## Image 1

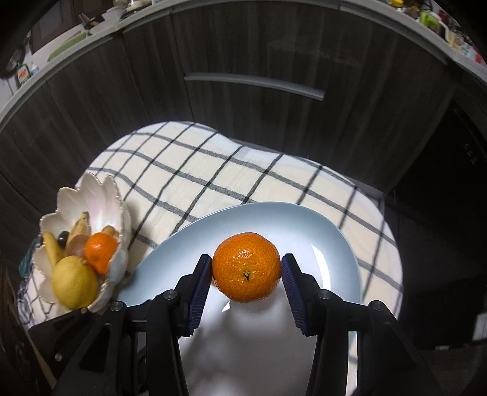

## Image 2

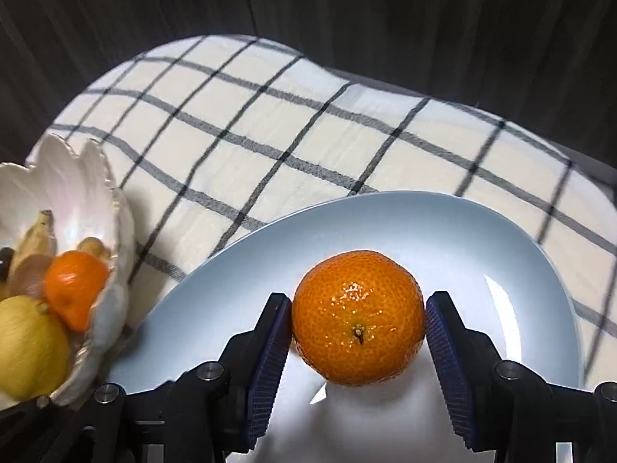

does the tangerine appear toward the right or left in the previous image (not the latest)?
left
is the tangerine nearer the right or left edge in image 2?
left
